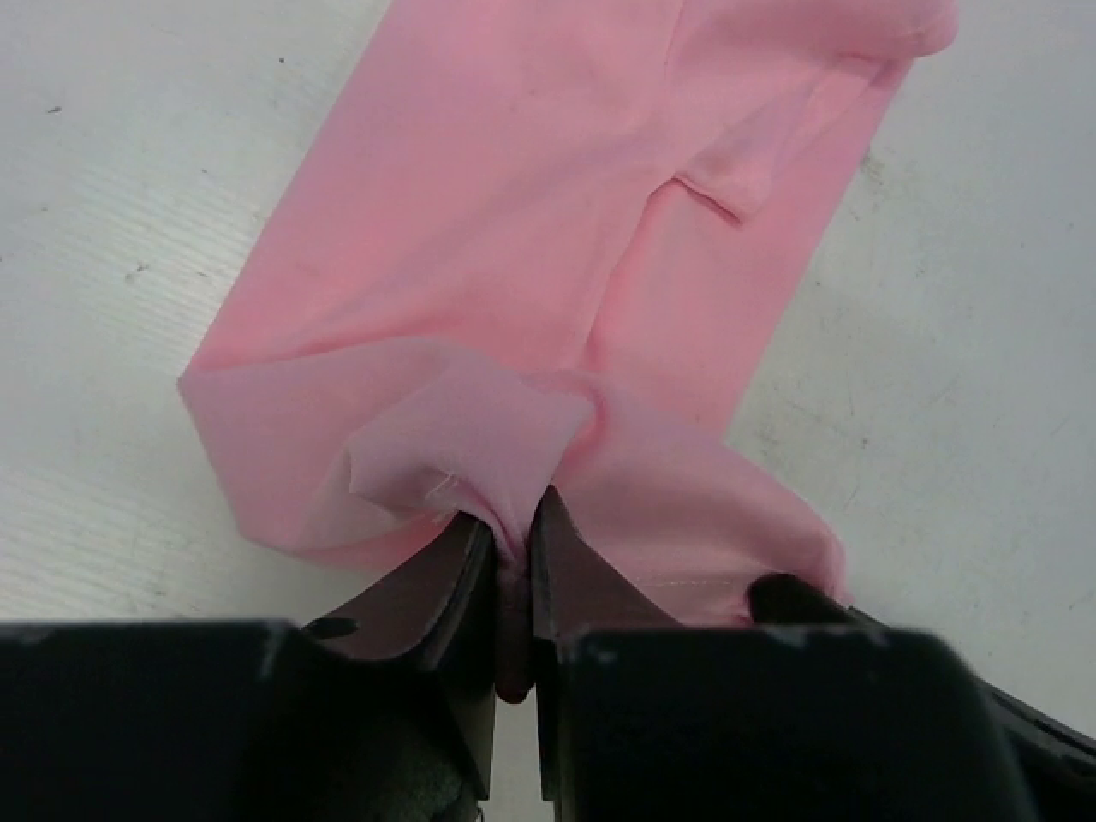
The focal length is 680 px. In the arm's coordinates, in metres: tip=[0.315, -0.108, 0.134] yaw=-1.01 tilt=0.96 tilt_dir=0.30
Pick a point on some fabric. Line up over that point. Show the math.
Fabric: at (526, 264)
Spot straight below the gripper: (431, 469)
Error right in the image ≈ 0.037 m
Error up in the image ≈ 0.081 m
Image right, in the arm's axes = (cos(yaw), sin(yaw)) = (cos(-1.01), sin(-1.01)) = (0.532, -0.847)
Image up, in the arm's axes = (-sin(yaw), cos(yaw)) = (0.847, 0.532)
Move = error right * image right + error up * image up = 0.037 * (0.532, -0.847) + 0.081 * (0.847, 0.532) = (0.088, 0.012) m
Goal = tip + move = (0.315, -0.108) + (0.088, 0.012) = (0.403, -0.096) m
Length of the move = sqrt(0.088^2 + 0.012^2) = 0.089 m
Lined up already (within 0.02 m)? 0.089 >= 0.02, so no
